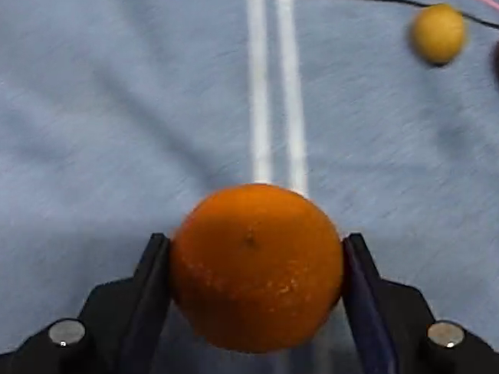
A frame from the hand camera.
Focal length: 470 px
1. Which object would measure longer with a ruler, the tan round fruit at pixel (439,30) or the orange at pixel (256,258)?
The orange.
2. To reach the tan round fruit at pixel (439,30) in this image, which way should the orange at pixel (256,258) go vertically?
Up.
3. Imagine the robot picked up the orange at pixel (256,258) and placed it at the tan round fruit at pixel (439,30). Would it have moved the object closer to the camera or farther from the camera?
Farther.
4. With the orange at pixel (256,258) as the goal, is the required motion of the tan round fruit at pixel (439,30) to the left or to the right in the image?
Left.
